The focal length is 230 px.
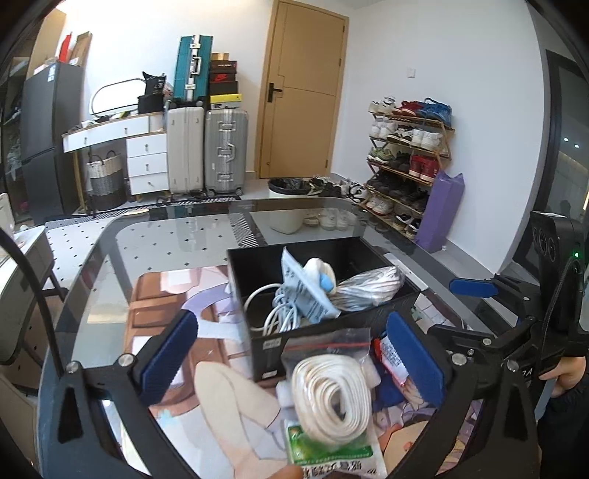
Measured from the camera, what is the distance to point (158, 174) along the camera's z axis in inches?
59.74

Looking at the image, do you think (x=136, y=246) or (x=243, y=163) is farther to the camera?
(x=243, y=163)

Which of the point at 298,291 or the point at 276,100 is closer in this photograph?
the point at 298,291

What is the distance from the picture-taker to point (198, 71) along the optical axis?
1.24 meters

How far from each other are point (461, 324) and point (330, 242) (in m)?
0.24

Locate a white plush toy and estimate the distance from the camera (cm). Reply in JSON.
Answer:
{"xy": [318, 271], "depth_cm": 21.5}

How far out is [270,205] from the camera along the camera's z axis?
0.59 m

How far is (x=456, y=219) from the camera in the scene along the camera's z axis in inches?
51.27

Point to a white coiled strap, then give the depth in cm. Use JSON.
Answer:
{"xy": [333, 396], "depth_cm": 14.4}

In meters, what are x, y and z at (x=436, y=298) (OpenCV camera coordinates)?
(0.233, 0.087, 0.307)

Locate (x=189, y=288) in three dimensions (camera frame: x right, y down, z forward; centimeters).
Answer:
(-13.9, 5.8, 27.5)

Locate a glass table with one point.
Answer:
(158, 240)

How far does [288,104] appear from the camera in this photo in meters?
2.04

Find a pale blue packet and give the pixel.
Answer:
[304,295]

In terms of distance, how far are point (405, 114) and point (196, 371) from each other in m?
1.72

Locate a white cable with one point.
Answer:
[280,313]

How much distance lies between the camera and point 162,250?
35.8 cm

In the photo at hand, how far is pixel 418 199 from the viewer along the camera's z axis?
1420 millimetres

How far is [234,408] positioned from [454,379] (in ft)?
0.57

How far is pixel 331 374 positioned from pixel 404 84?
2.15 metres

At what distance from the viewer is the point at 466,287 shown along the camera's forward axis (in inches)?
7.67
